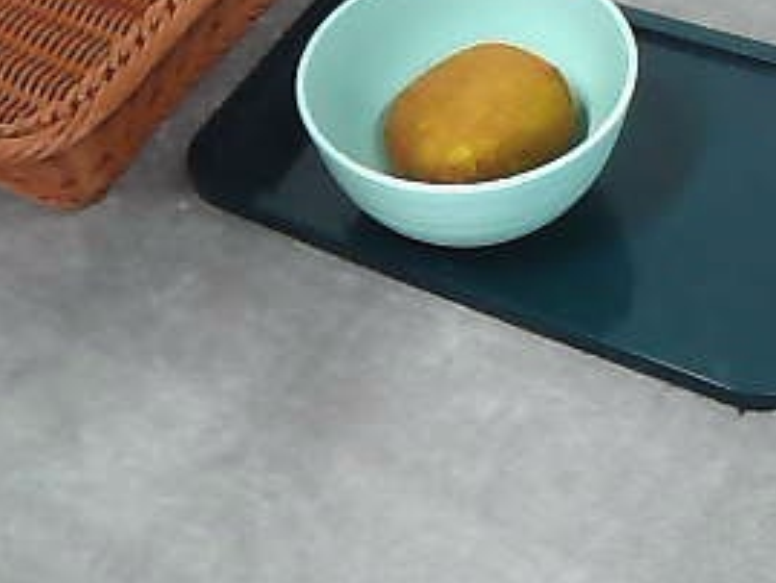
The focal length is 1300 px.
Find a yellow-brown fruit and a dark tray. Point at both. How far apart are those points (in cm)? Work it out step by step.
Yellow-brown fruit: pixel (486, 114), depth ≈ 46.3 cm
Dark tray: pixel (760, 215), depth ≈ 48.0 cm
Difference in the image plane ≈ 10.7 cm
Depth difference = 48.0 - 46.3 = 1.7 cm
Total distance = sqrt(difference in the image plane^2 + depth difference^2) = sqrt(10.7^2 + 1.7^2) = 10.8 cm
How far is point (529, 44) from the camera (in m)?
0.498
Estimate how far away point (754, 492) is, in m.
0.422
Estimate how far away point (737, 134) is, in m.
0.503
